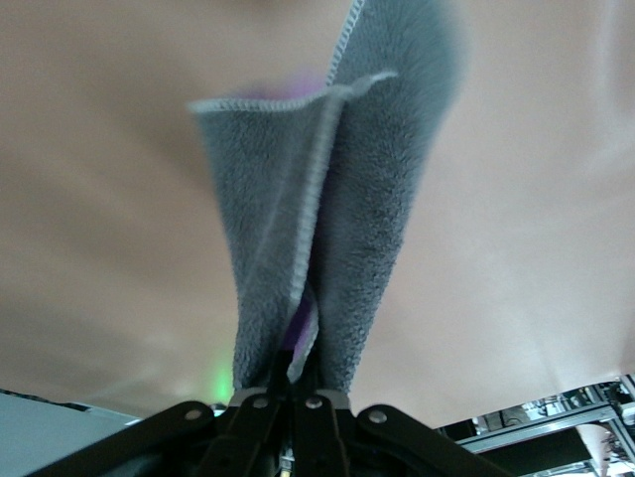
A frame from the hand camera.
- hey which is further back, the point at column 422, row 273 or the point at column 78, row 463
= point at column 422, row 273
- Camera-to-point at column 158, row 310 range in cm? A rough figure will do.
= 60
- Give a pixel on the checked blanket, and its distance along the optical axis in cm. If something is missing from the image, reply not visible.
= not visible
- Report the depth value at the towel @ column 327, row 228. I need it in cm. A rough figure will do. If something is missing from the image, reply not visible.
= 18
